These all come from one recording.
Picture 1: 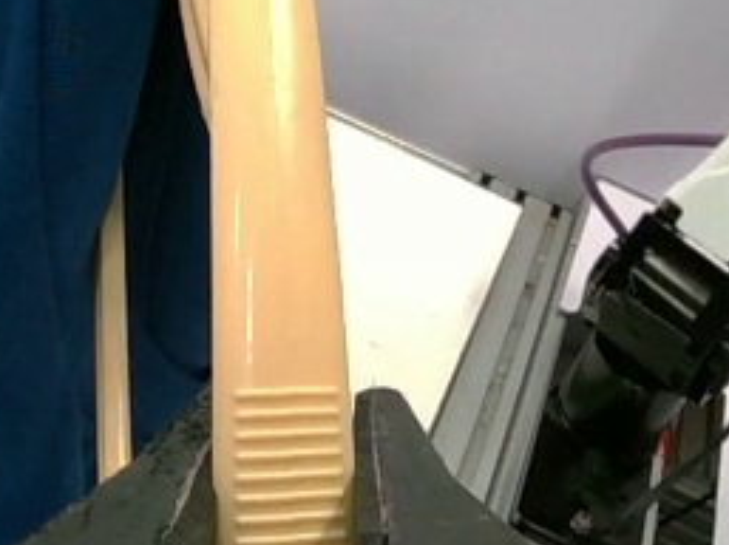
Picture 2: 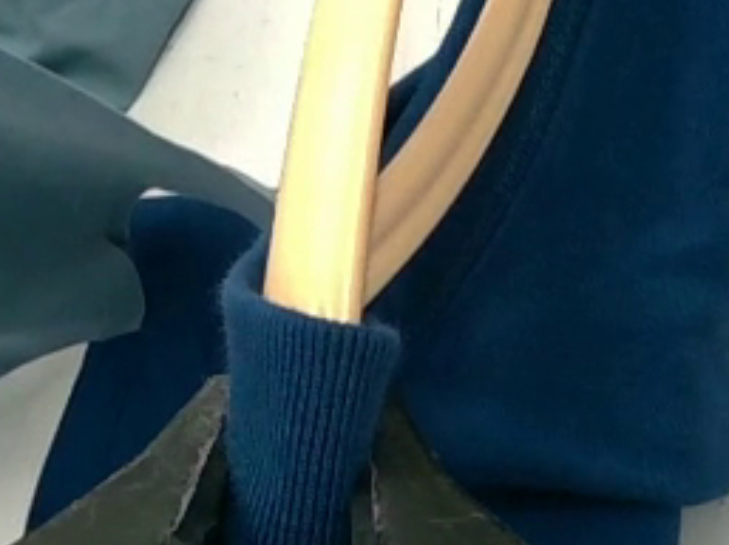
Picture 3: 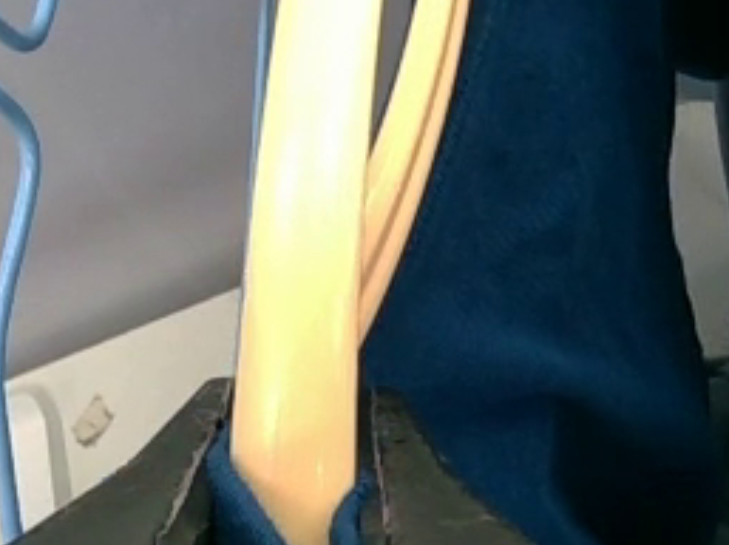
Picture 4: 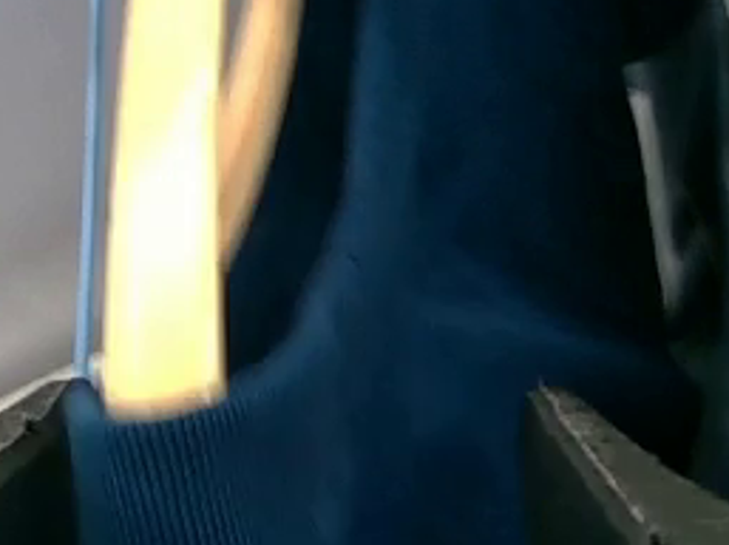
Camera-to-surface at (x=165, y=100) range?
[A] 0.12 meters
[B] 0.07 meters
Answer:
A
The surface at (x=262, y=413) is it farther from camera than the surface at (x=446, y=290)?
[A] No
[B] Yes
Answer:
A
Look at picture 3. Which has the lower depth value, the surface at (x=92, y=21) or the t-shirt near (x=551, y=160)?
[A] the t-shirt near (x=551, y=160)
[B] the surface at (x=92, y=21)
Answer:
A
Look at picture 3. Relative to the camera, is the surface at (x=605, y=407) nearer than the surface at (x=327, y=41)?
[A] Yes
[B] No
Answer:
B
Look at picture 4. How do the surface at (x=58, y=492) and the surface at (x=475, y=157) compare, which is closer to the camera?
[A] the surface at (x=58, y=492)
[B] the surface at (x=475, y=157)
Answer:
A
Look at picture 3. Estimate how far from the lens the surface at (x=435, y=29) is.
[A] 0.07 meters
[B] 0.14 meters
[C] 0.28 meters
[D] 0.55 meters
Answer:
B
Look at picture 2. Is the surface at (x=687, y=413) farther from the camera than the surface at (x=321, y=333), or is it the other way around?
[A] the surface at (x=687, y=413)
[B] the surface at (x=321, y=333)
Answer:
A
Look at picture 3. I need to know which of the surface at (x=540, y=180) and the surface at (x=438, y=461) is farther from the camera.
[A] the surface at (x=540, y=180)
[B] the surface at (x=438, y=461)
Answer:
A
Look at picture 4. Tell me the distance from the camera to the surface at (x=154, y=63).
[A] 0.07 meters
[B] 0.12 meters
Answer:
B
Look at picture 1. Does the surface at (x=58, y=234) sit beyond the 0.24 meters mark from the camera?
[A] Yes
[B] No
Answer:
B
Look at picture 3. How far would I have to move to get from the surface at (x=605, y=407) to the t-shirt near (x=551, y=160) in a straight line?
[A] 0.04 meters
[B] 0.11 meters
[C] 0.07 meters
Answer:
A
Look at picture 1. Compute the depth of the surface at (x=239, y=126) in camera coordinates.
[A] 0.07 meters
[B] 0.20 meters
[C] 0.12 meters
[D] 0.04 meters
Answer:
C
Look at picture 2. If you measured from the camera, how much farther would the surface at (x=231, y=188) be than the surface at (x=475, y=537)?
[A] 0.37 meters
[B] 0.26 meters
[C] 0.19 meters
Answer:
B
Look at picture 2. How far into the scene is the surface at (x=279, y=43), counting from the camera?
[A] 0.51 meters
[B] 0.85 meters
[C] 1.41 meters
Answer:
A
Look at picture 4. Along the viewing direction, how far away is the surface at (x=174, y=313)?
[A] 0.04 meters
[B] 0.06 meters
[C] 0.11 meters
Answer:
C
